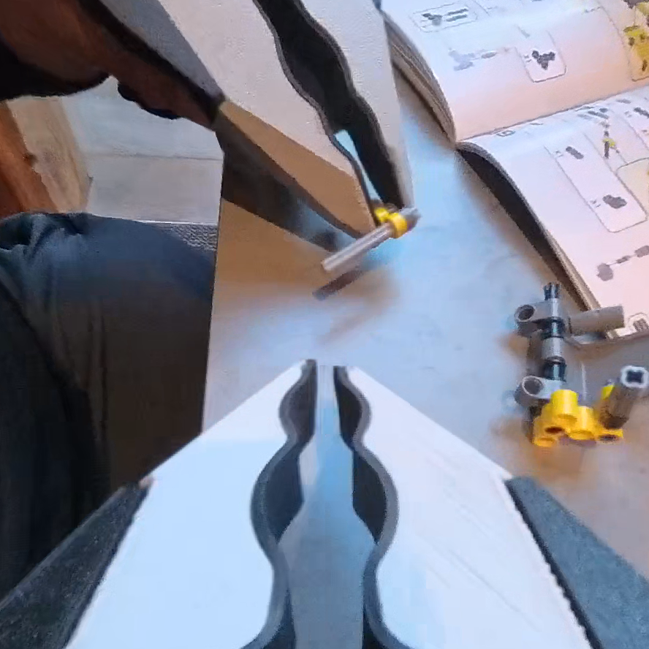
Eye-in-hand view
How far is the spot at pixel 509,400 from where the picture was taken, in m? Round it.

0.19m

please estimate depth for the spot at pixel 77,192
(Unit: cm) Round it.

111cm

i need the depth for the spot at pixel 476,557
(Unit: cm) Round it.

8cm

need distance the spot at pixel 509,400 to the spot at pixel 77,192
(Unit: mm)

1069mm

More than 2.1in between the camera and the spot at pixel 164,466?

yes

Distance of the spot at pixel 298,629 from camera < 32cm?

yes

